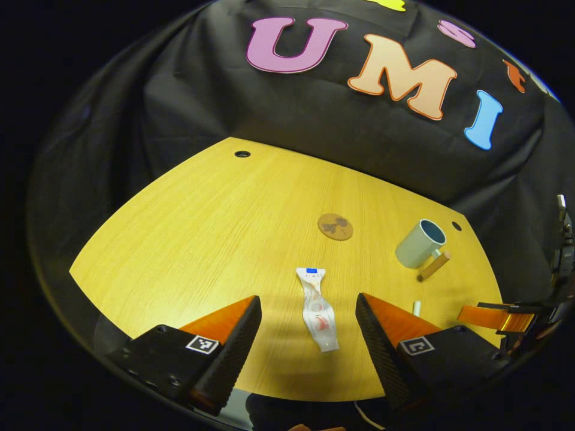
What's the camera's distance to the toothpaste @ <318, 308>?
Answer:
~9.2 in.
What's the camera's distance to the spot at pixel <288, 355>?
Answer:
~7.2 in.
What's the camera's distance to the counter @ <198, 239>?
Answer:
~12.3 in.
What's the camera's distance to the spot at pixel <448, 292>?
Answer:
~11.1 in.
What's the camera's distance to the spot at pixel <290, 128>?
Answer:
~25.0 in.
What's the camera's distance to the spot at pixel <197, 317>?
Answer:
~8.1 in.
